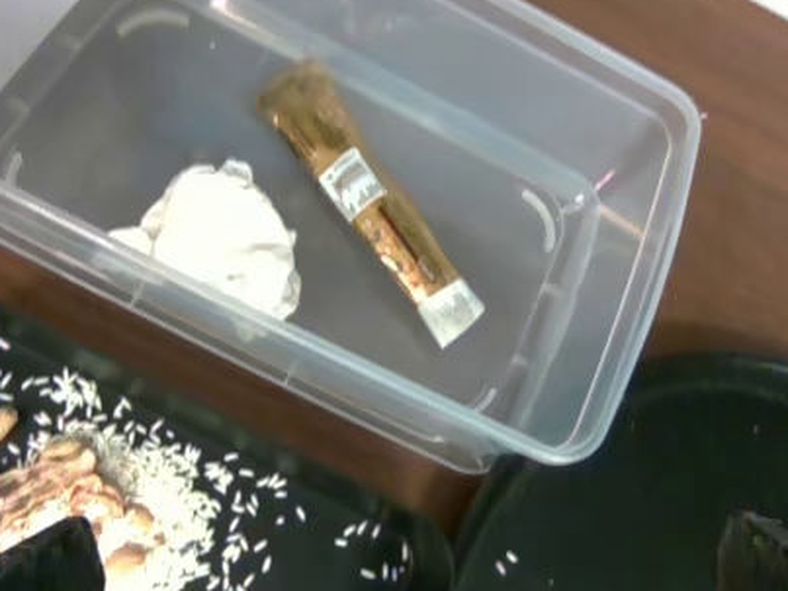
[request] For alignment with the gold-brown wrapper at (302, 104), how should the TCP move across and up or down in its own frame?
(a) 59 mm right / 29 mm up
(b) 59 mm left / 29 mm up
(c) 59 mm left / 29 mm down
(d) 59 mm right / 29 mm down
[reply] b
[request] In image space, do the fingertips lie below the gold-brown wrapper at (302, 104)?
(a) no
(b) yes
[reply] b
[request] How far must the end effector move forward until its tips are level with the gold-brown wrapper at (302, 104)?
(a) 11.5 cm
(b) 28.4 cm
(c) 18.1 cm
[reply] b
